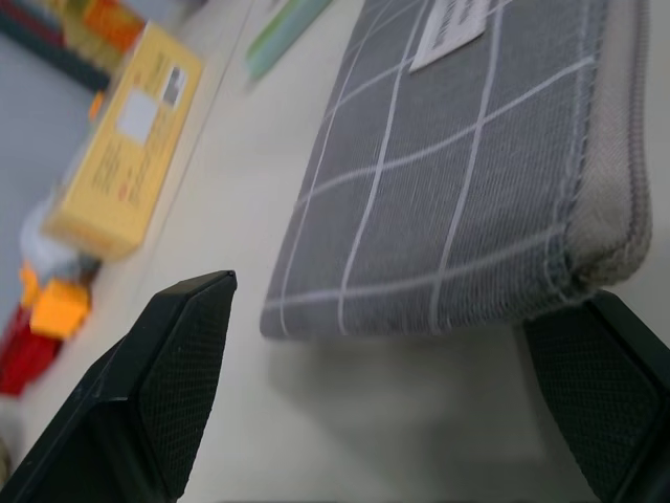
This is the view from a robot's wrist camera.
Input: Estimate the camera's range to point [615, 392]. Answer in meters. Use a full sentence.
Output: In this image, the depth of point [615, 392] is roughly 0.066 meters.
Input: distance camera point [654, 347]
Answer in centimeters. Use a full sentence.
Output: The distance from the camera to point [654, 347] is 6.5 centimeters.
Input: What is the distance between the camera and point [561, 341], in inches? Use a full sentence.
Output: The range from the camera to point [561, 341] is 3.1 inches.
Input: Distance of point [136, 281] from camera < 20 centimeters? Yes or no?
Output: no
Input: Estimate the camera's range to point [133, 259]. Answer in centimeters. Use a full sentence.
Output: In this image, the depth of point [133, 259] is roughly 31.1 centimeters.
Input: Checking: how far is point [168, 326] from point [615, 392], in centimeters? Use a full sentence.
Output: The direct distance between point [168, 326] and point [615, 392] works out to 7.4 centimeters.
